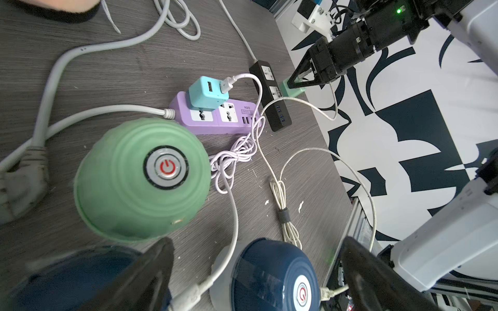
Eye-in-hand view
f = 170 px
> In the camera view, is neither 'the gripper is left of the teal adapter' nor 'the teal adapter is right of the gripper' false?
no
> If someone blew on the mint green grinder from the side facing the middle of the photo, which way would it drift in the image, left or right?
left
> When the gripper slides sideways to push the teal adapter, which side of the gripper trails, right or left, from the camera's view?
right
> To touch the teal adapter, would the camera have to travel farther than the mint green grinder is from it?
yes
